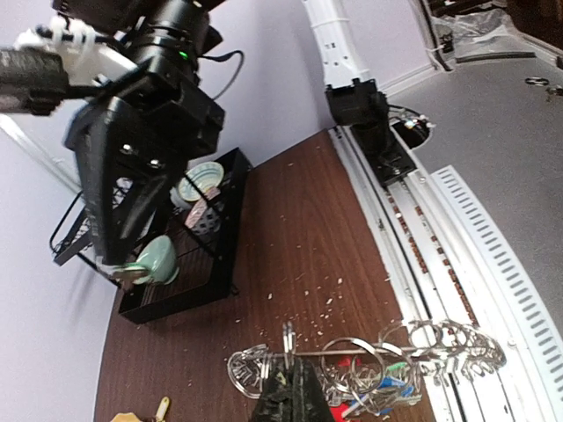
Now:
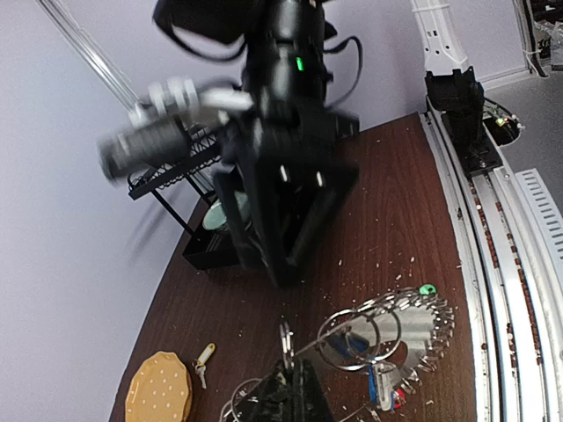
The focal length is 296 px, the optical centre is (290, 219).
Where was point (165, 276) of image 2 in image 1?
[109, 335]
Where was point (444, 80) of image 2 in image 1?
[344, 91]
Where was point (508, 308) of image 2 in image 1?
[445, 310]
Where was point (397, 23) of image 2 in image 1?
[294, 43]
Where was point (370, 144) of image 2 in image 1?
[283, 169]
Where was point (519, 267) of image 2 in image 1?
[449, 268]
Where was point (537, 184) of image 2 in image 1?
[455, 180]
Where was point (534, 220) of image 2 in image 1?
[456, 217]
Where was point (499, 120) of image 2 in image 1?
[408, 122]
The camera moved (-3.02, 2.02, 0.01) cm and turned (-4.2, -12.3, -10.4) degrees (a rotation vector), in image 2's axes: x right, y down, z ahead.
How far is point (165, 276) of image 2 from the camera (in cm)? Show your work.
In image 1: (109, 335)
Lens distortion: too large to triangulate
Estimated depth ~ 73.7 cm
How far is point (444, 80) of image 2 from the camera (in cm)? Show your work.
In image 1: (344, 91)
Lens distortion: too large to triangulate
Estimated depth ~ 36.8 cm
